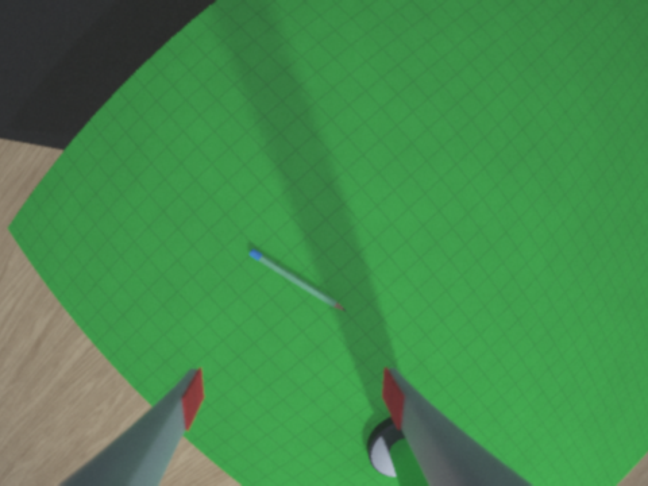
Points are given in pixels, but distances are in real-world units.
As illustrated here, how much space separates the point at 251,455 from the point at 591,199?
537mm

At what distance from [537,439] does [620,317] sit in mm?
210

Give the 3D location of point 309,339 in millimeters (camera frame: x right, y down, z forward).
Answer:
(-15, 104, 399)

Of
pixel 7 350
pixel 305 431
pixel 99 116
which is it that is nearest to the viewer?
pixel 99 116

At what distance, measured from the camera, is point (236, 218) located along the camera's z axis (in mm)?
381

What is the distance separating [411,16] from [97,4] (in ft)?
1.522

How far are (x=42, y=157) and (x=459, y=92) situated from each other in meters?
1.241

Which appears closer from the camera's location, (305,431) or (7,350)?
(305,431)

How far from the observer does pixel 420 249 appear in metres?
0.395

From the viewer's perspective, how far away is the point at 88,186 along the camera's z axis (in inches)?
14.45

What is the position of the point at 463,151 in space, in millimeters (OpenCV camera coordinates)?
(153, -99, 387)

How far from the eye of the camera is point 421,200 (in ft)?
1.278

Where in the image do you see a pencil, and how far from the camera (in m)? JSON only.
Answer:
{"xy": [294, 280], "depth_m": 0.384}

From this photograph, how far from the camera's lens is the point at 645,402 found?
450 mm

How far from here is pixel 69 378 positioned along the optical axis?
1.070m

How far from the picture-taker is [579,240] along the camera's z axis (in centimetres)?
40.7

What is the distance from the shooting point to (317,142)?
14.85 inches

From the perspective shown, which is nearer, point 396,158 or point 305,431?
point 396,158
